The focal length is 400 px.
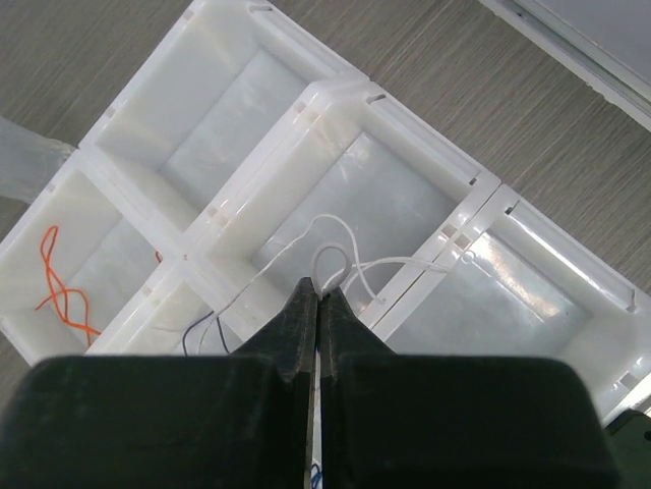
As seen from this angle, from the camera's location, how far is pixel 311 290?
5.24 inches

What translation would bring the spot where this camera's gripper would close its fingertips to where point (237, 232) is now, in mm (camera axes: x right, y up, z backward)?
(-59, 26, -126)

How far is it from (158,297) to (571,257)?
268mm

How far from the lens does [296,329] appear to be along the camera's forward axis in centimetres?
9.7

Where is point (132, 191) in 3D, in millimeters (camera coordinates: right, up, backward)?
(-134, 37, -273)

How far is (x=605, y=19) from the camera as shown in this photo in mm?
311

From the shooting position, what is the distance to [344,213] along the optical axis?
321 millimetres

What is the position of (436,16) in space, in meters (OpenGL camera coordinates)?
(0.090, 0.186, -0.323)

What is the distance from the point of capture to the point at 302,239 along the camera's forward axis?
1.072ft

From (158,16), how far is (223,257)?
10.23 inches

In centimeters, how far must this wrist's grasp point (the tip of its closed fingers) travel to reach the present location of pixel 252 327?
11.2

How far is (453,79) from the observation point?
316mm

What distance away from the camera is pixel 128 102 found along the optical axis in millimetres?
283

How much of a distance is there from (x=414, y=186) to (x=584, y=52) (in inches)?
6.73

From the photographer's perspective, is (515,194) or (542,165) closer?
(515,194)

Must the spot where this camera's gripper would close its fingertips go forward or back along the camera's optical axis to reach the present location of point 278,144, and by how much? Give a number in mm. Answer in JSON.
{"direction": "forward", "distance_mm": 107}

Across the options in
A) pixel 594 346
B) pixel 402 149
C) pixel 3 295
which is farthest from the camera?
pixel 3 295

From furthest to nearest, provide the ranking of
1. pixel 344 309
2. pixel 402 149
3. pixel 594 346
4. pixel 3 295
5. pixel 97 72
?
pixel 97 72, pixel 3 295, pixel 402 149, pixel 594 346, pixel 344 309

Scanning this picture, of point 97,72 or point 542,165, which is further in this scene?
point 97,72

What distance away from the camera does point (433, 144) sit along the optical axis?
0.894 ft

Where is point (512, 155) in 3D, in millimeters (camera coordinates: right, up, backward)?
(141, 68, -303)

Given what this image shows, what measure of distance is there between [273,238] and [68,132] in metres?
0.237

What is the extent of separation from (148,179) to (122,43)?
171mm

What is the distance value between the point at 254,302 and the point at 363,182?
0.434 feet

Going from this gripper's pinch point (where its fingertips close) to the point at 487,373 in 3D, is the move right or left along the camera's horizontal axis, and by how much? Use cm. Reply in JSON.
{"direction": "right", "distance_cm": 1.7}

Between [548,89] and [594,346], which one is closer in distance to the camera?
[594,346]

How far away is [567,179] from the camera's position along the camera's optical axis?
29.4cm
